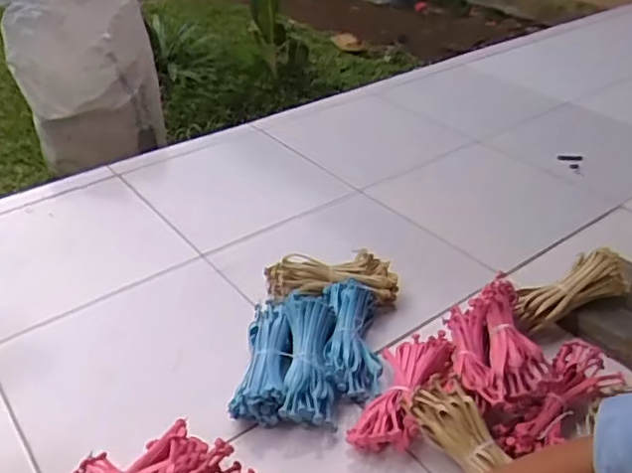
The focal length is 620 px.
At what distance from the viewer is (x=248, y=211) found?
1.647 m

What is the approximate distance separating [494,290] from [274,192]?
85.0 cm

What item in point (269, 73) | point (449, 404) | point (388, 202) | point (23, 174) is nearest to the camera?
point (449, 404)

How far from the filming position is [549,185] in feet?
4.517

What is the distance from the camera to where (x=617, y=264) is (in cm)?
92.9

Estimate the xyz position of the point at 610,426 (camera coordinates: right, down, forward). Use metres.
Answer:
(0.184, 0.119, 0.386)

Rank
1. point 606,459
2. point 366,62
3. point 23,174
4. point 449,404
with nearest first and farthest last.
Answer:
1. point 606,459
2. point 449,404
3. point 23,174
4. point 366,62

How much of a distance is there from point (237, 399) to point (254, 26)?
177.0cm

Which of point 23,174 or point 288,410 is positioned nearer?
point 288,410

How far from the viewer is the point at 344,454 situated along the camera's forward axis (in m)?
0.813

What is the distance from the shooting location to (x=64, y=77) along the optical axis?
144.5cm

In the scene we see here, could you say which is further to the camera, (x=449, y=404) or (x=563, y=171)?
(x=563, y=171)

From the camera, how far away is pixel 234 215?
1.648 m

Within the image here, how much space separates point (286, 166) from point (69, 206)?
0.541 meters

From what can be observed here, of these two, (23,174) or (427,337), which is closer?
(427,337)

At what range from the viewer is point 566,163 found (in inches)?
54.97

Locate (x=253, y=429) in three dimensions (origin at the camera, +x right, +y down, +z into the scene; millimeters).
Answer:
(-86, 267, 852)

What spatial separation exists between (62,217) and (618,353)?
3.462 ft

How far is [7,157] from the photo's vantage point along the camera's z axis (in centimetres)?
195.1

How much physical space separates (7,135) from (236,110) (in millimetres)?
763

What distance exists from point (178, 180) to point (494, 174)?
752 mm

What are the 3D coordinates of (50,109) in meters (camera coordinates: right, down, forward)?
(-0.657, -0.313, 1.526)

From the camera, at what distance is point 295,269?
1.019 metres
